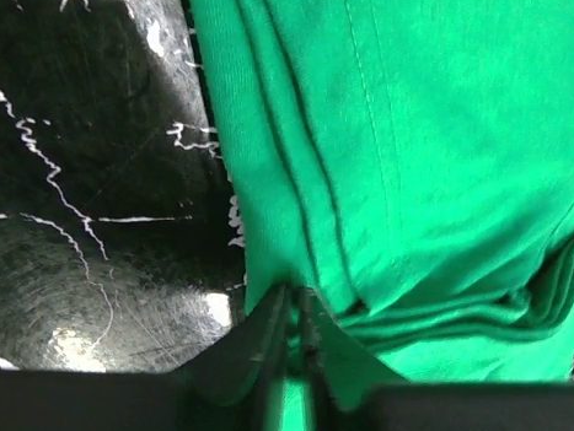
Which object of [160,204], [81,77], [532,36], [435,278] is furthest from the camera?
[435,278]

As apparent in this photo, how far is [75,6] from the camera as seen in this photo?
3.35 inches

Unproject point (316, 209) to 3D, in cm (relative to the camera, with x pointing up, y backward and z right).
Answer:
(0.2, -13.4, 0.8)

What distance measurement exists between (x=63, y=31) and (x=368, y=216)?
92mm

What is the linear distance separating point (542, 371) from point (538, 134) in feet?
0.473

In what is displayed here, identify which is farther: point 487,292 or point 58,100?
point 487,292

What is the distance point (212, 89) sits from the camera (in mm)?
105

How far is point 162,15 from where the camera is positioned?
0.093 meters

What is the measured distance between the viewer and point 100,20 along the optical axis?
8.8 centimetres

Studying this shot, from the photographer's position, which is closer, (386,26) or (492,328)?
(386,26)

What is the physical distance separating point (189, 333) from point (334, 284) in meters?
0.047

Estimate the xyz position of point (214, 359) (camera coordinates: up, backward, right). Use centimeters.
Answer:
(-2.6, -8.7, -1.3)

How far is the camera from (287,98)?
0.375ft

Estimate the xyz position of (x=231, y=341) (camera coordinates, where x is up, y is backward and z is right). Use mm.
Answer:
(-26, -96, -11)

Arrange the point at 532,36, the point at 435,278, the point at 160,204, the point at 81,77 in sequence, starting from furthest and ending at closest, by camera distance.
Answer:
the point at 435,278 > the point at 532,36 > the point at 160,204 > the point at 81,77

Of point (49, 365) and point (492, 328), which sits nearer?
point (49, 365)

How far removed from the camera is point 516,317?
198 millimetres

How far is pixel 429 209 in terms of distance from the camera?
156 millimetres

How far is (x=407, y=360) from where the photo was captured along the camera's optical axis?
0.582 feet

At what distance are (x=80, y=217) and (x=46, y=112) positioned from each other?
0.082 feet

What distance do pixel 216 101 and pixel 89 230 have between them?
0.135ft

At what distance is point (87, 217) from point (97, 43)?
3.8cm

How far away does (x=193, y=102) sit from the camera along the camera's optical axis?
0.105 m
